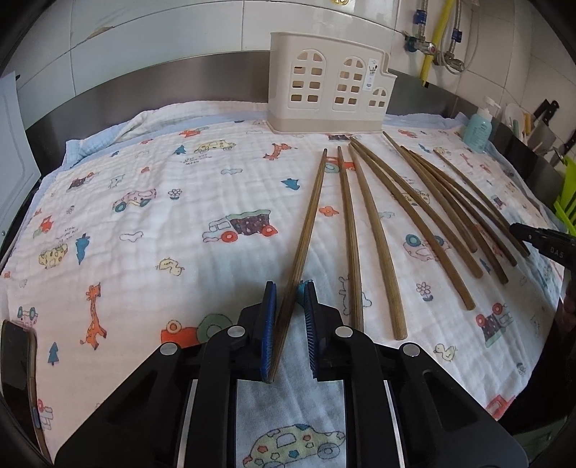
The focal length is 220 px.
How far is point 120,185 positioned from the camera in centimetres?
18.8

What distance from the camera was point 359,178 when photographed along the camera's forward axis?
0.711 ft

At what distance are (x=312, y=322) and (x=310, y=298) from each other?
0.020 metres

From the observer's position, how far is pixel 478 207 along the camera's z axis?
0.217 m

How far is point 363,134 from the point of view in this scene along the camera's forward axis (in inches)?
11.87

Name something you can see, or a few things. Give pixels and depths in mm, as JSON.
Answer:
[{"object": "white cartoon-print muslin cloth", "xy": [144, 230], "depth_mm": 150}]

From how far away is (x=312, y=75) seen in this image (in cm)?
22.6

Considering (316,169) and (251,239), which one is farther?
(316,169)

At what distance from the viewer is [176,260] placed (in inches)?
5.36

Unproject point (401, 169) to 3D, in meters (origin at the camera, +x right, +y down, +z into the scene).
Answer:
(0.138, -0.079, 0.244)

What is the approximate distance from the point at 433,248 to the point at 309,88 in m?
0.234

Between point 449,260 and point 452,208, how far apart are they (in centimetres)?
7.6

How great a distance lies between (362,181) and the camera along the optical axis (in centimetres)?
21.0

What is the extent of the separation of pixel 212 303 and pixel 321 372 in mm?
82

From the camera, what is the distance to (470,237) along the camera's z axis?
0.162m

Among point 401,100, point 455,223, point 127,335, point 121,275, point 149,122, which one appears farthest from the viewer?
point 401,100

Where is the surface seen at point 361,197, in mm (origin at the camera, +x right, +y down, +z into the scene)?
(67, -33, 198)

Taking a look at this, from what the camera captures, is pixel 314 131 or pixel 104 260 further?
pixel 314 131
